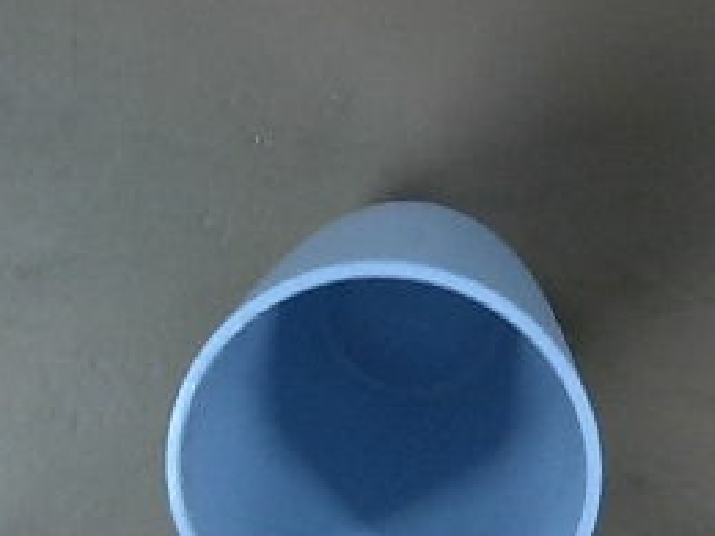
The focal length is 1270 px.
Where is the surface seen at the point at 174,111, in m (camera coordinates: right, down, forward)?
(-0.046, -0.039, 0.322)

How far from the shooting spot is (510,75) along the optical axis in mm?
310

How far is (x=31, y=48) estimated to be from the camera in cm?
32.1

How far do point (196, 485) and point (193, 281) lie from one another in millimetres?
102

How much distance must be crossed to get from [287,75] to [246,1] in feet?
0.068

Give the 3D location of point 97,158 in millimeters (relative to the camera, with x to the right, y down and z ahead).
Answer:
(-65, -28, 327)

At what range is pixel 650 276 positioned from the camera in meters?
0.321

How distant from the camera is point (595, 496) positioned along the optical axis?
227mm

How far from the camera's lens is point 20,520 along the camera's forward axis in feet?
1.172

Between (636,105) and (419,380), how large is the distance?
3.56 inches

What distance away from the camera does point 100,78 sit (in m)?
0.321

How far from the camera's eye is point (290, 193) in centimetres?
32.4

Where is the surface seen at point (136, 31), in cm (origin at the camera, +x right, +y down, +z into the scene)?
(-5.5, -5.9, 31.7)

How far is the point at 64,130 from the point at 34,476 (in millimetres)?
95

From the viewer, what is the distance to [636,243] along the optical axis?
319 mm

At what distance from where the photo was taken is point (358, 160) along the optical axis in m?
0.320

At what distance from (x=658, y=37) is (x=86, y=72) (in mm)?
142
